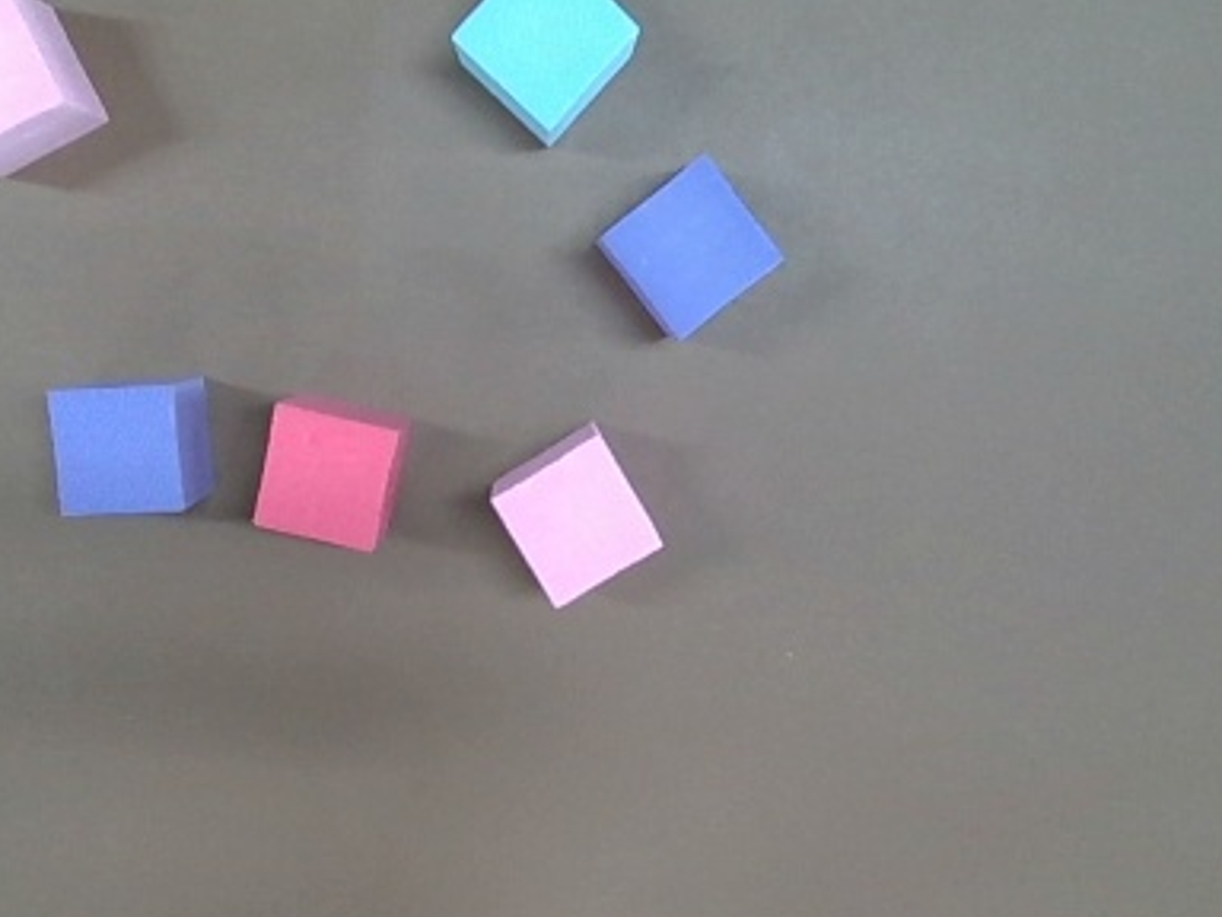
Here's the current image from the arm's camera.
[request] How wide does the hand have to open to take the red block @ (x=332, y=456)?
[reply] Maybe 62 mm.
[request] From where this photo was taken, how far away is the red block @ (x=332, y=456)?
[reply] Roughly 581 mm.
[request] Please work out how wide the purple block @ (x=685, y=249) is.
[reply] Roughly 61 mm.
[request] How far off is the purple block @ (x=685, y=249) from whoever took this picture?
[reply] Somewhere near 560 mm.
